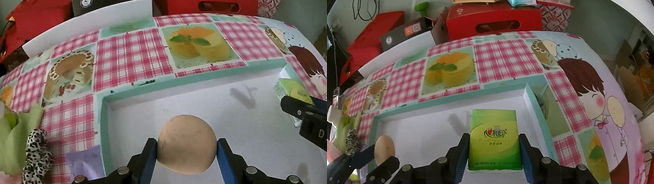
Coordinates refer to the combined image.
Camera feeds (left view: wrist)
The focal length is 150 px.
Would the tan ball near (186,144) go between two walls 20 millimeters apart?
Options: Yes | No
No

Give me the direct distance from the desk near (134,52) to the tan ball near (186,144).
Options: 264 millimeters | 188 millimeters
188 millimeters

